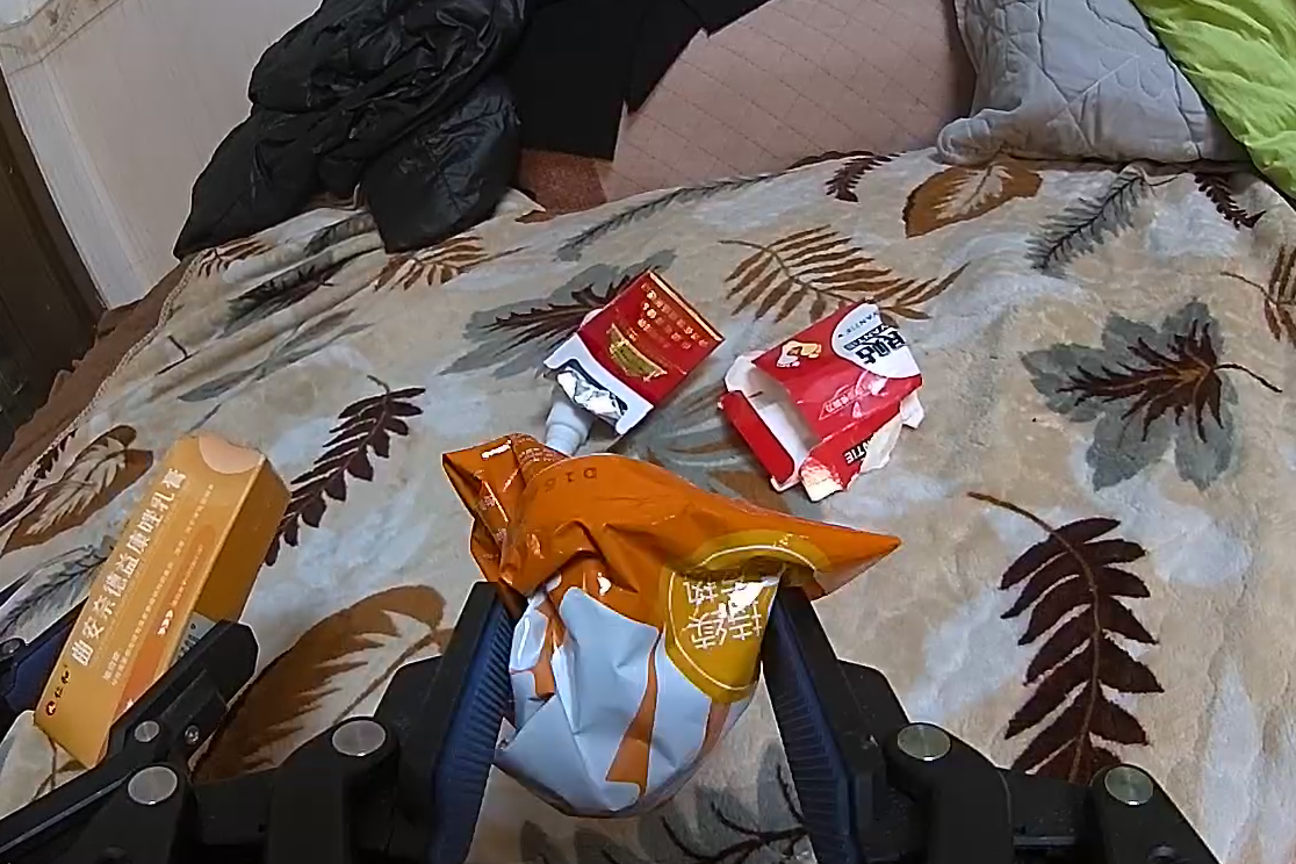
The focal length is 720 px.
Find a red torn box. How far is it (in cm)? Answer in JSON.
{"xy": [648, 348], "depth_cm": 36.5}
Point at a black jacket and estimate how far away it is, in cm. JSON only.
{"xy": [393, 116], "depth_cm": 63.3}
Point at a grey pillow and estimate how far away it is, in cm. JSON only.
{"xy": [1066, 47], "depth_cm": 46.0}
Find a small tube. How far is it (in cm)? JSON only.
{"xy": [573, 424], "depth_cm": 35.6}
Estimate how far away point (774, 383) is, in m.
0.326
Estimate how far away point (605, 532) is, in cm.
10.7
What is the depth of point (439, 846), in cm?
6.7
